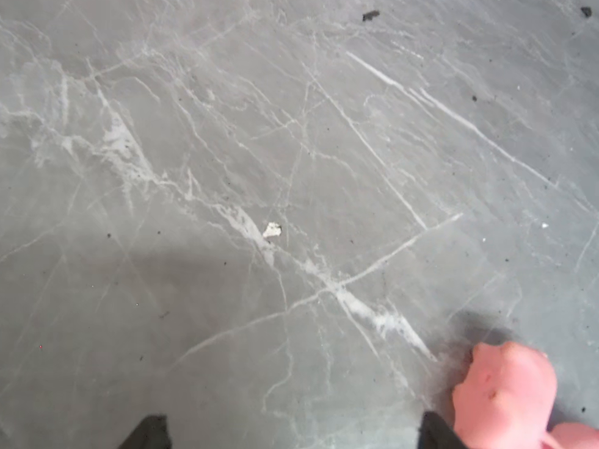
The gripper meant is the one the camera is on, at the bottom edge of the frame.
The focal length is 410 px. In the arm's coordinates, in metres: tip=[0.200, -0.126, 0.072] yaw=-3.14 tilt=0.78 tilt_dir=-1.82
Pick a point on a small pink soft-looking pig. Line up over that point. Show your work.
Small pink soft-looking pig: at (504, 397)
Going straight down, the gripper lands at: (247, 398)
Gap right in the picture ≈ 0.088 m
Gap up in the picture ≈ 0.001 m
Picture right, in the arm's axes = (cos(yaw), sin(yaw)) = (cos(-3.14), sin(-3.14)) = (-1.000, -0.002)
Picture up, in the arm's axes = (-sin(yaw), cos(yaw)) = (0.002, -1.000)
Move = gap right · picture right + gap up · picture up = 0.088 · (-1.000, -0.002) + 0.001 · (0.002, -1.000) = (-0.088, -0.001) m
Goal = tip + move = (0.200, -0.126) + (-0.088, -0.001) = (0.112, -0.127) m
Length of the move = √((-0.088)² + (-0.001)²) = 0.088 m
Lined up to begin with (within 0.02 m)? 0.088 ≥ 0.02, so no
